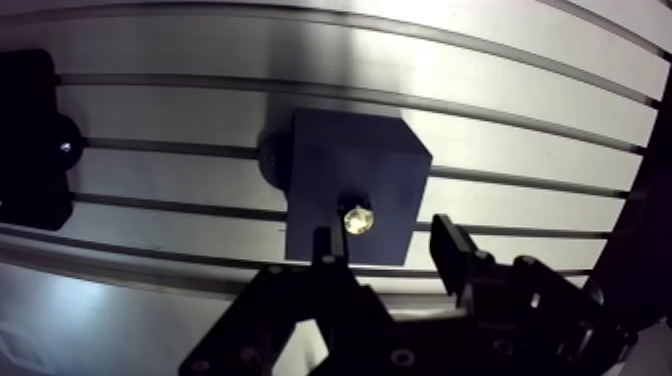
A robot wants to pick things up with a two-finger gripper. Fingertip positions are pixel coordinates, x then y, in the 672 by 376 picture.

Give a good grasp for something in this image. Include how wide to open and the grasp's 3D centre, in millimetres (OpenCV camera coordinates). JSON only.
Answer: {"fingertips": [[335, 229], [413, 119]], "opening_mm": 84, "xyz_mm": [30, -9, 226]}

